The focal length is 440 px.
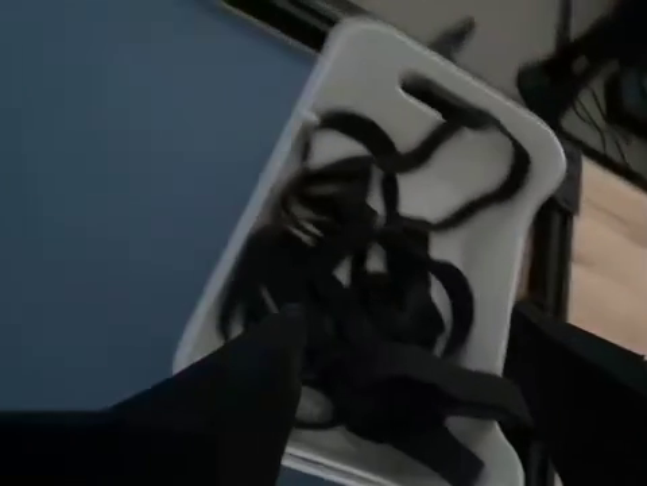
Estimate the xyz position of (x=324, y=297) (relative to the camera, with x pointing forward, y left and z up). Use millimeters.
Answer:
(230, -1, -28)

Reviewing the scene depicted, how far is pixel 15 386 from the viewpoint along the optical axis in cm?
19.6

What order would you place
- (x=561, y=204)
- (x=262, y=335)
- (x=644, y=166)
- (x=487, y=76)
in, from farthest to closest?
(x=644, y=166) → (x=487, y=76) → (x=561, y=204) → (x=262, y=335)

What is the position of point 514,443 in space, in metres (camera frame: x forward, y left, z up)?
(0.242, -0.110, -0.116)

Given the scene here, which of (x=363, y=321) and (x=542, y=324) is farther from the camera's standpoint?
(x=363, y=321)

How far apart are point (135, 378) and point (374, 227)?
0.140 metres

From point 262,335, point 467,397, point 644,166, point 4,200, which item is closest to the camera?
point 262,335

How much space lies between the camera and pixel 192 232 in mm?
238

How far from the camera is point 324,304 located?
0.753 feet

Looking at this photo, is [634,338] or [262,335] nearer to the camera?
[262,335]

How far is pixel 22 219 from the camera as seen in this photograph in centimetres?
21.7

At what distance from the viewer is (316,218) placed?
244 mm

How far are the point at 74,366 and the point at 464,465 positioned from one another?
18.1 centimetres

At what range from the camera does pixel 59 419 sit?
37 millimetres

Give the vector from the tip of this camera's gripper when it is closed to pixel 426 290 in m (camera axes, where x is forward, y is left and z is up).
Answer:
(0.138, -0.037, -0.008)

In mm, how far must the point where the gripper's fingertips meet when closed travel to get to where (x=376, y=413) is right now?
115

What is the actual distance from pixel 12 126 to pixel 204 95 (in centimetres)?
9.4

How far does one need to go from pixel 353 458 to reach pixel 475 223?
0.154m

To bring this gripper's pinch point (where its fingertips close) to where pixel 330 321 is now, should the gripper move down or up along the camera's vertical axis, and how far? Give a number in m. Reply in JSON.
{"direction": "down", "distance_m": 0.021}

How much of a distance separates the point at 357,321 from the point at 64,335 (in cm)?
13.5

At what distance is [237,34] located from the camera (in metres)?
0.285

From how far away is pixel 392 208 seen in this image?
0.261 metres

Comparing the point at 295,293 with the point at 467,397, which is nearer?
the point at 467,397

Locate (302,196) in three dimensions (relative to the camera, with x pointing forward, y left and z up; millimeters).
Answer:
(246, 11, 26)

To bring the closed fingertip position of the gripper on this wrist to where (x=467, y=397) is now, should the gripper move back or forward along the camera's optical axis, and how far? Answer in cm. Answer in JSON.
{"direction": "forward", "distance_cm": 8.1}

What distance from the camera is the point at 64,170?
0.229 metres

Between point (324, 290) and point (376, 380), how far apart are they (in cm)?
5.7
